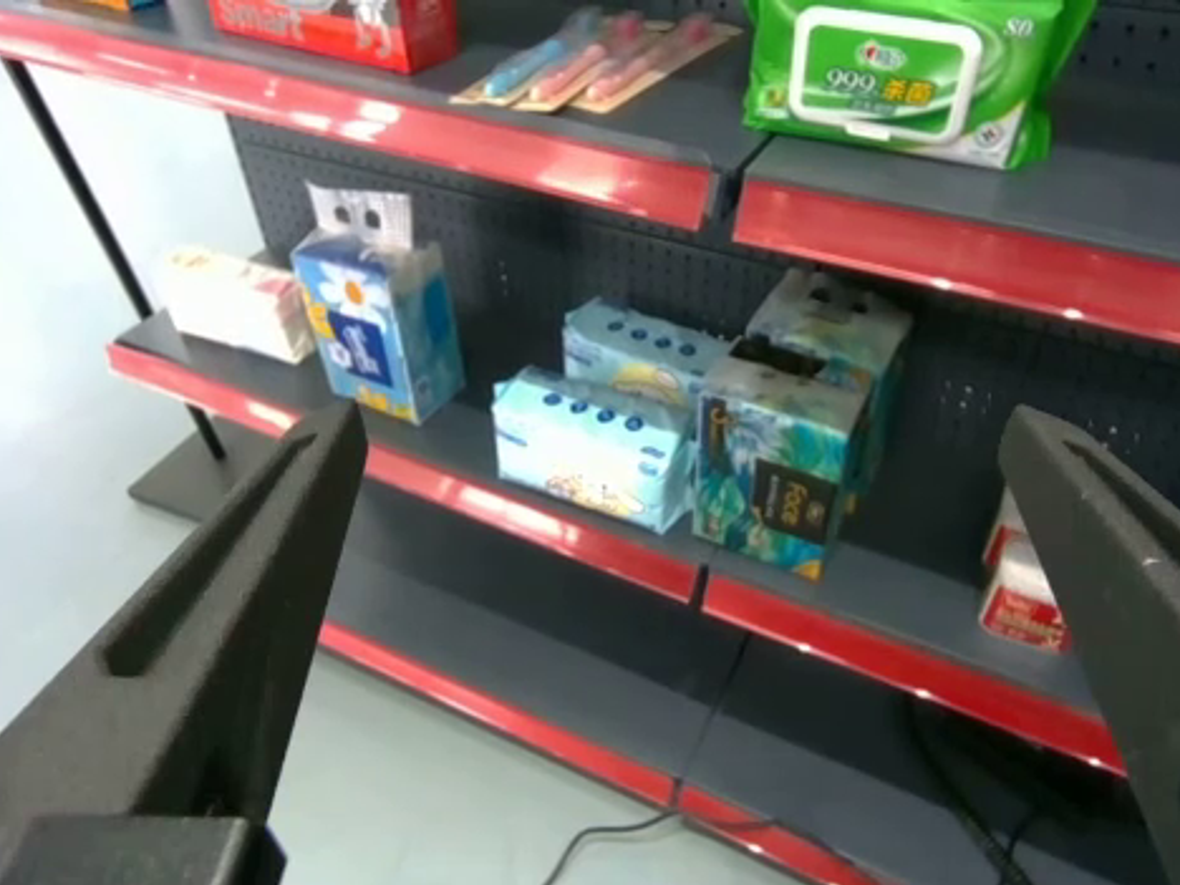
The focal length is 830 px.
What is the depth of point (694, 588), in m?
0.81
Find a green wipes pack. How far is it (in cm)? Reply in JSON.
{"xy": [893, 76], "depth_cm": 51.9}
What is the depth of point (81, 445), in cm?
159.0
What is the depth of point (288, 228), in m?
1.14
